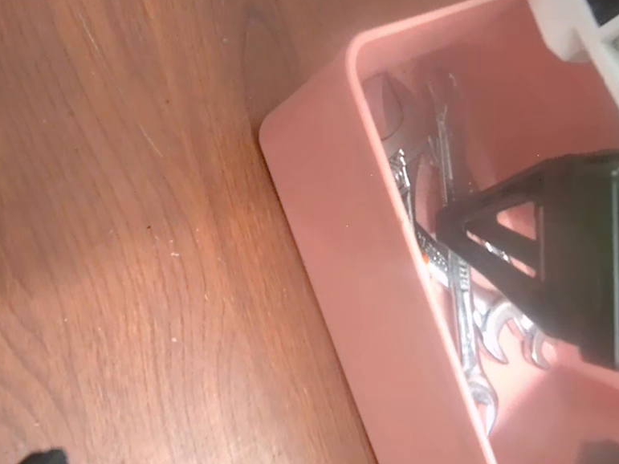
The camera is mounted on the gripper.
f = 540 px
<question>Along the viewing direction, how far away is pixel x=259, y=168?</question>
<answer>0.233 m.</answer>
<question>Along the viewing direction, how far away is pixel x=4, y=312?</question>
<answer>0.185 m.</answer>
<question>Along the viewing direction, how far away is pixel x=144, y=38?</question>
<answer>0.209 m.</answer>
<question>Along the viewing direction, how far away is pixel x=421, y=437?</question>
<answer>0.216 m.</answer>
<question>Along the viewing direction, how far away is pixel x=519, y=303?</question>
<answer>0.238 m.</answer>
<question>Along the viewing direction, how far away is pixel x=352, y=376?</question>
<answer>0.246 m.</answer>
